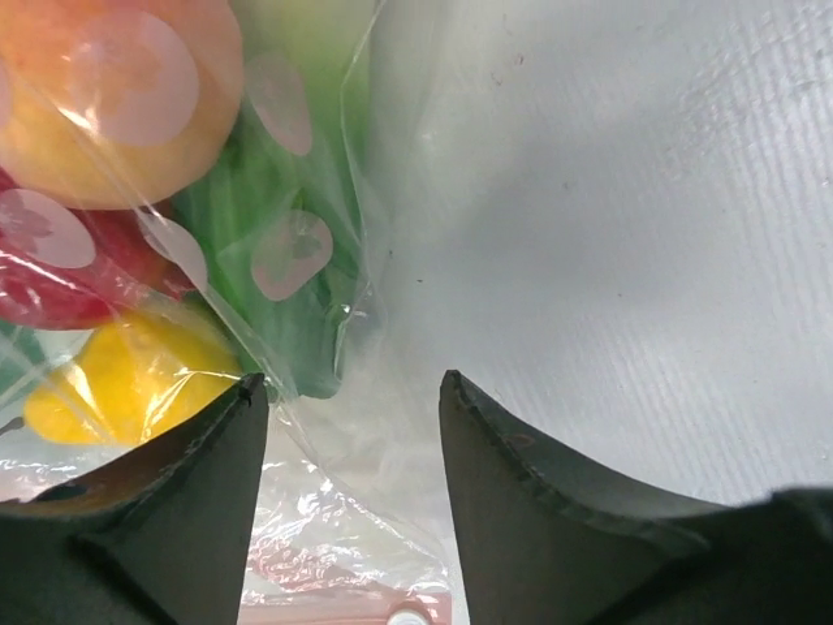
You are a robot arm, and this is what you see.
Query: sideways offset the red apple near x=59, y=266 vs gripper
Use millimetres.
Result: left: 84
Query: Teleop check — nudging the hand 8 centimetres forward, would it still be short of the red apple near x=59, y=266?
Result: no
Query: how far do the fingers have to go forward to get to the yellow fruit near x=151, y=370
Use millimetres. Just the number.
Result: 34
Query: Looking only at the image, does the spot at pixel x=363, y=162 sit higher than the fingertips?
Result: yes
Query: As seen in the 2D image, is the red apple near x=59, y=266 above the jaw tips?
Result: yes
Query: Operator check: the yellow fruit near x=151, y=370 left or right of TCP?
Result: left
